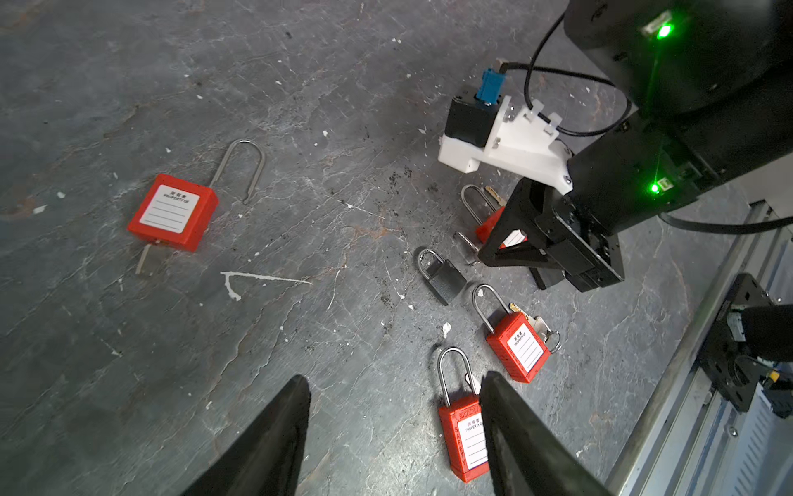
The range from the camera to the red padlock at pixel (518, 346) is 25.2cm.
The small dark padlock at pixel (447, 281) is roughly 2.8cm across.
Judging from the image, the small dark padlock at pixel (447, 281) is about 5.2cm long.
The small dark padlock at pixel (447, 281) and the red padlock at pixel (518, 346) are 8.4cm apart.
